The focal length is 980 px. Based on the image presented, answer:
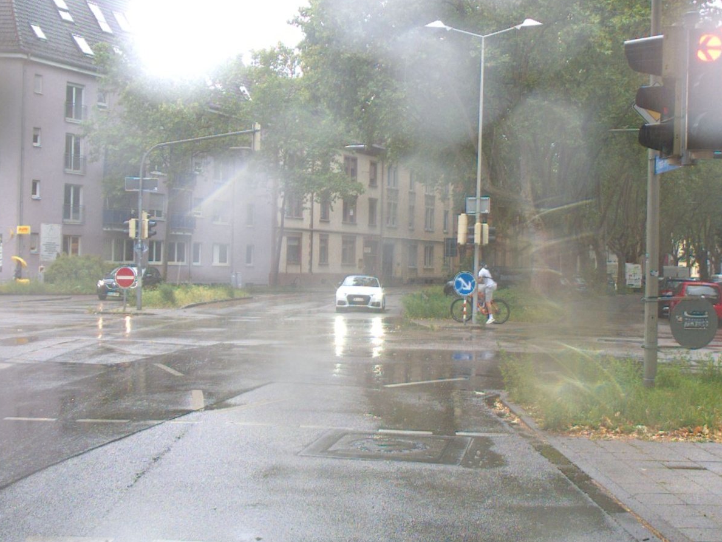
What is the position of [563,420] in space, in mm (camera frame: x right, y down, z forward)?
(1921, 1357, 9342)

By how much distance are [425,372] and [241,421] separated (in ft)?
61.6

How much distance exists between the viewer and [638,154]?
7.32 metres

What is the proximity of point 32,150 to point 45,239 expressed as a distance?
4.66 m

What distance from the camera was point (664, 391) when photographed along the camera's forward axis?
416 inches

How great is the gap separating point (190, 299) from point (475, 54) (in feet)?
45.3

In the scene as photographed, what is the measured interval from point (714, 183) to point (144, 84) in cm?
4742

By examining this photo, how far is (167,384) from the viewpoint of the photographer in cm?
2988

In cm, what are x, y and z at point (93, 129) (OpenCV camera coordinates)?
(-1433, -722, 5229)

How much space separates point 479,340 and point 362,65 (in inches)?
458

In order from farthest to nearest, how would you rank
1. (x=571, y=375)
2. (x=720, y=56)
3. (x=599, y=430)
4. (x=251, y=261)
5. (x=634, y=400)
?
(x=251, y=261) → (x=571, y=375) → (x=634, y=400) → (x=599, y=430) → (x=720, y=56)

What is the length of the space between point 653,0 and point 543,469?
342 centimetres

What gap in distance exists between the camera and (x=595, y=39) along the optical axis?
23.7ft

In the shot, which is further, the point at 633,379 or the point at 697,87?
the point at 633,379

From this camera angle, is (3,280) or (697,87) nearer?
(697,87)

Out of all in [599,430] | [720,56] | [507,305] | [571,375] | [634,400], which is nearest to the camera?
[720,56]

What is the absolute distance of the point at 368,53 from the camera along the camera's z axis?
1343 inches

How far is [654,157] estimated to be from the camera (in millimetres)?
7317

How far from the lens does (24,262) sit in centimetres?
5158

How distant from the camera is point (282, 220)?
241 ft

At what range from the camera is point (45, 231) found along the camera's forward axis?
54.1 metres

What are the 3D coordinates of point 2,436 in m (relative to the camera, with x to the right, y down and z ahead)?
(-19.26, 8.46, 52.48)
